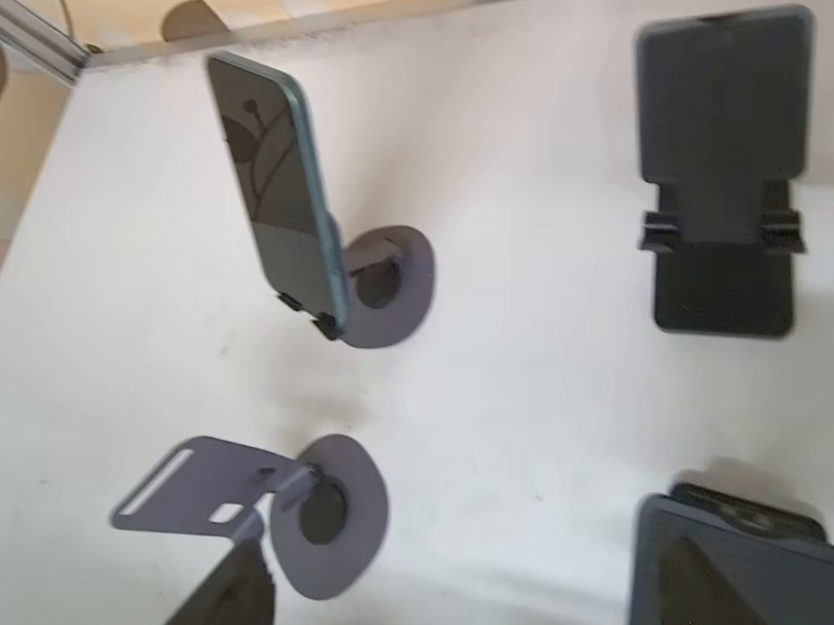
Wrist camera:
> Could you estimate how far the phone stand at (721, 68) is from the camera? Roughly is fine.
In camera coordinates, the phone stand at (721, 68) has a depth of 25 centimeters.
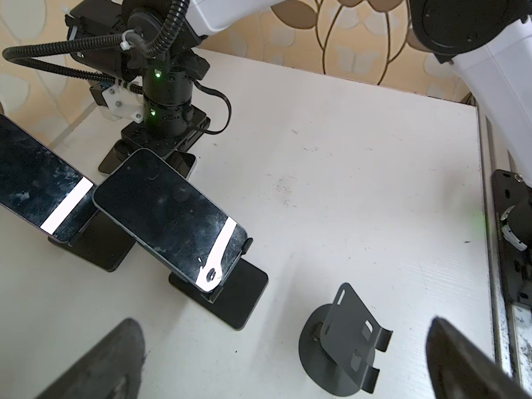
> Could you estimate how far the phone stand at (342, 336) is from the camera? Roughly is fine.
In camera coordinates, the phone stand at (342, 336) has a depth of 28 centimeters.
